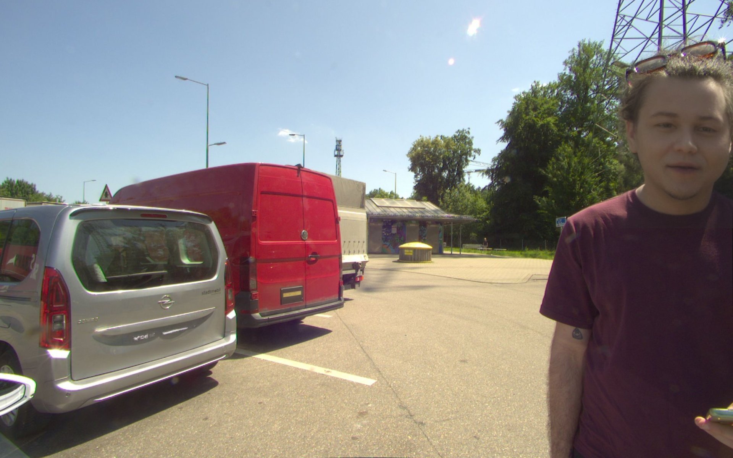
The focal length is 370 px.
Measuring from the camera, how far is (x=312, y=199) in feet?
18.9

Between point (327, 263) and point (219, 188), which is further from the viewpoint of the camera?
point (327, 263)

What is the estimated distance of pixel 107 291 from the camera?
290cm

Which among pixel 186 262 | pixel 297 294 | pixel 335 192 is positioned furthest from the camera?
pixel 335 192

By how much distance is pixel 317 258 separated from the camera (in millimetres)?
5744

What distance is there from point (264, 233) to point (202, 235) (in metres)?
1.12

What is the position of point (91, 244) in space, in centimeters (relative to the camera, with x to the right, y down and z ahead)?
(-227, 6, 309)

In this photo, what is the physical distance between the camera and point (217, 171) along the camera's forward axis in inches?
215

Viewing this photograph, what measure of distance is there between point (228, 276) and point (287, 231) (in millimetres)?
1409

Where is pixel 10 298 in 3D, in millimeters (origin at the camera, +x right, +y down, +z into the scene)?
(-2684, 452, 2822)

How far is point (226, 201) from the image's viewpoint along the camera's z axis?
523cm

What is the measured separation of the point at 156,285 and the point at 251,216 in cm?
178

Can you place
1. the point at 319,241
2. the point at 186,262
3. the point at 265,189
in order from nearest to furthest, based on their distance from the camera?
the point at 186,262 < the point at 265,189 < the point at 319,241

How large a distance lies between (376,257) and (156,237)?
21623 mm

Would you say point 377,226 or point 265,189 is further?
point 377,226

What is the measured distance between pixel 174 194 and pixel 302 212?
2224 millimetres

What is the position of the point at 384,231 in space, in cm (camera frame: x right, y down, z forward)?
(138, -33, 2943)

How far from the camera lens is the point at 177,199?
6.00 m

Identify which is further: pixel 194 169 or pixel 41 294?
pixel 194 169

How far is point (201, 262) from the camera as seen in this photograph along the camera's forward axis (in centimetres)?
402

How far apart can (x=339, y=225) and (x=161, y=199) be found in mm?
3035

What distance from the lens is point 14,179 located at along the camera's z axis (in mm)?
66576

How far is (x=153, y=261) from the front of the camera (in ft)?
10.8
